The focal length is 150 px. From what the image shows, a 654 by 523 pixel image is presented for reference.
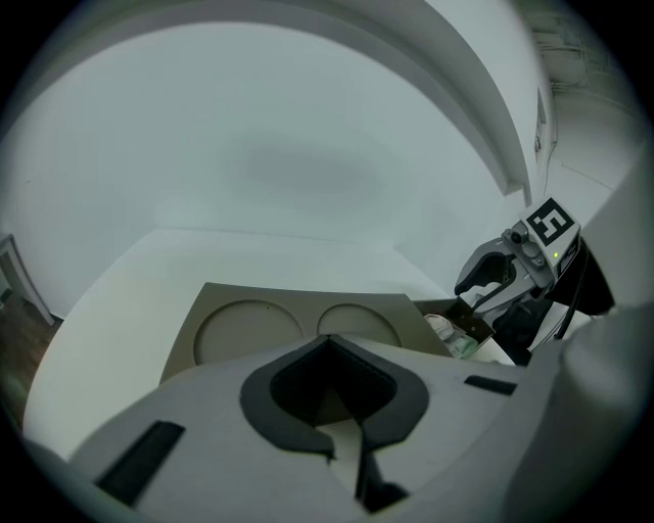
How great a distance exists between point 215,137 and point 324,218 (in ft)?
1.15

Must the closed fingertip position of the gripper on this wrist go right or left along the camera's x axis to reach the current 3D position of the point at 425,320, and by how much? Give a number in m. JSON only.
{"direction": "right", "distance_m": 0.111}

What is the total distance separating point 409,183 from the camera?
1.499ft

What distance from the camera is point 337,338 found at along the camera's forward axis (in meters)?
0.10

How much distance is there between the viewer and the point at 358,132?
33.6cm

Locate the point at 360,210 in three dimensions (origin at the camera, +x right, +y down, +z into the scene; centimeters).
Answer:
(10.3, -15.7, 45.9)

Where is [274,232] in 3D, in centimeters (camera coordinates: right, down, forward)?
(-14.7, -8.1, 41.3)

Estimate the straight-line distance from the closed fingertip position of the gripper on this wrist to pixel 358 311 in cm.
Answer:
5.0

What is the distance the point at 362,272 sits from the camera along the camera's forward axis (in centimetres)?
35.9

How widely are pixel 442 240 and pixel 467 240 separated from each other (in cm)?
14.0

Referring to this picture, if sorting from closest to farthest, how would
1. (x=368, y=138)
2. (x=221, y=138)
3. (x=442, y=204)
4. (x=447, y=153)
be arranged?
(x=221, y=138) → (x=368, y=138) → (x=447, y=153) → (x=442, y=204)

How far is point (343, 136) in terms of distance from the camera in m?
0.33

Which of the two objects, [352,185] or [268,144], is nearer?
[268,144]

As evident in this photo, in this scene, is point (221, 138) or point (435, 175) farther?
point (435, 175)

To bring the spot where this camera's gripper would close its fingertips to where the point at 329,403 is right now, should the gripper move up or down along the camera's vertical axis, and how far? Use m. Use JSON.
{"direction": "down", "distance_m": 0.048}

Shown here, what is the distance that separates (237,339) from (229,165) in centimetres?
38.2

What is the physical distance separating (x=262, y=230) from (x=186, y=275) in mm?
231

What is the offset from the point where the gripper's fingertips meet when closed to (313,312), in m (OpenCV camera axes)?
(-0.021, -0.007, 0.027)

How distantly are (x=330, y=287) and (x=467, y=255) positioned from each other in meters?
0.75

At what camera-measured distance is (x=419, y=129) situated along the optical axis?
0.36m

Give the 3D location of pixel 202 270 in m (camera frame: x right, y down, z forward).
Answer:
(-0.215, 0.015, 0.225)

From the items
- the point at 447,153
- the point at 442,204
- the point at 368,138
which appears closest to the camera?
the point at 368,138

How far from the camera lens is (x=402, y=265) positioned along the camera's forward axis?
1.538ft

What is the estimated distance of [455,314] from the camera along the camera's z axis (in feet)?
0.86

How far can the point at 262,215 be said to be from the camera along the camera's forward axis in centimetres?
37.9

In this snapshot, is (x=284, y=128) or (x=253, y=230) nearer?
(x=284, y=128)

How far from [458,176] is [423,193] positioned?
0.24 meters
